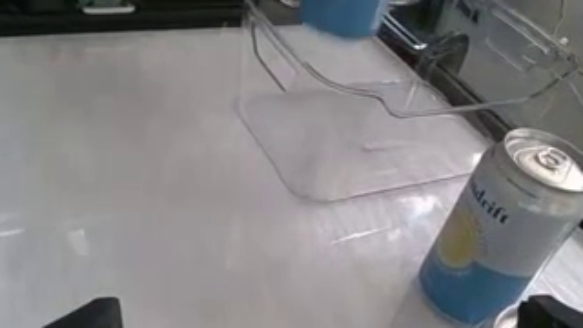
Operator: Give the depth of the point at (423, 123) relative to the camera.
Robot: 58.3cm
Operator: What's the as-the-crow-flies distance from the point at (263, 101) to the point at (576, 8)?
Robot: 367.4cm
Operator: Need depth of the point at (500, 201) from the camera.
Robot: 33.1cm
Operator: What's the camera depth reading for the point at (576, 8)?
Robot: 367.6cm
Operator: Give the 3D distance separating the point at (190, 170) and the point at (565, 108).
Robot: 263.4cm
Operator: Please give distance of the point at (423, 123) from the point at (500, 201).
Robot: 26.0cm
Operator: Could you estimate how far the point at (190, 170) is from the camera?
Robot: 45.1cm
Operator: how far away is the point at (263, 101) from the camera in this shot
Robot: 54.8cm
